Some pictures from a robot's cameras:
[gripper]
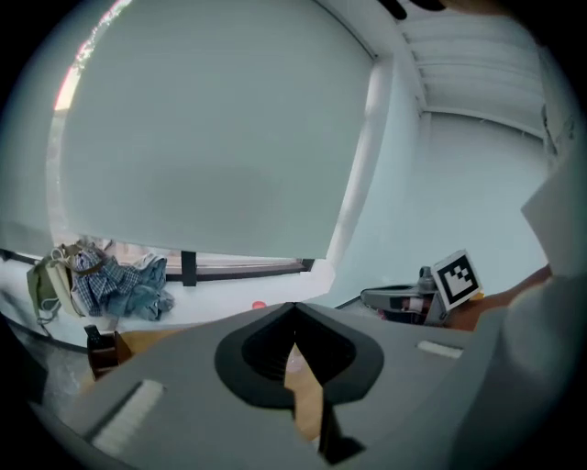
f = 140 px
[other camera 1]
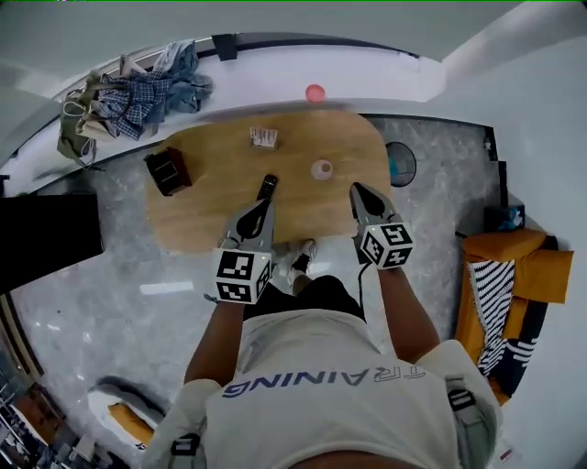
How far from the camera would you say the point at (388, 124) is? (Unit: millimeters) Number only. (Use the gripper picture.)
732
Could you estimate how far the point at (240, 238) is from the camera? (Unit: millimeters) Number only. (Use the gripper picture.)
682
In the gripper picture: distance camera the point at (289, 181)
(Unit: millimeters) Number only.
705
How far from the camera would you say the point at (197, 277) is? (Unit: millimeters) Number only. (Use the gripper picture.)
711
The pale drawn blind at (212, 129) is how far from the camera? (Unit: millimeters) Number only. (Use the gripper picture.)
440
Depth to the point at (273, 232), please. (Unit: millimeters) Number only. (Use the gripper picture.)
767
